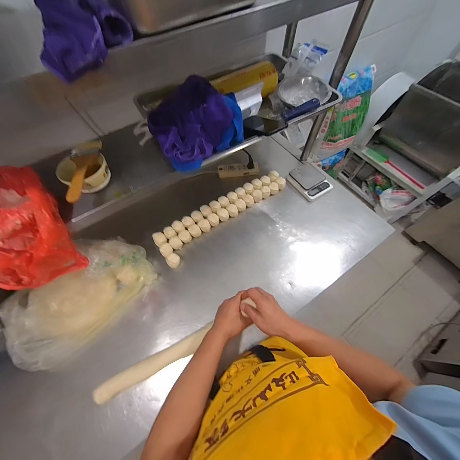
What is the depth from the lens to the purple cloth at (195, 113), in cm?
51.1
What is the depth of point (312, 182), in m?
0.881
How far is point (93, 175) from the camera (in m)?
0.471
